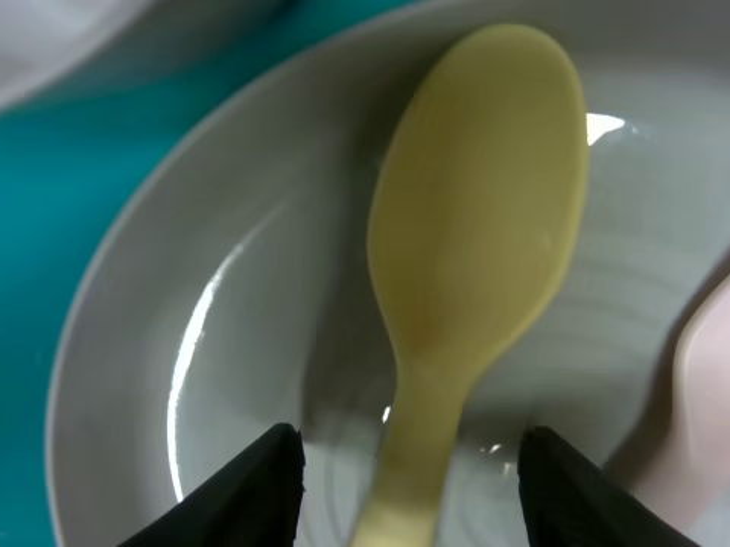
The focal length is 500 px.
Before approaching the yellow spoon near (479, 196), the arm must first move 1.1 cm right and 4.9 cm up.
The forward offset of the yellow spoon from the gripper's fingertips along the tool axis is 0.6 cm.
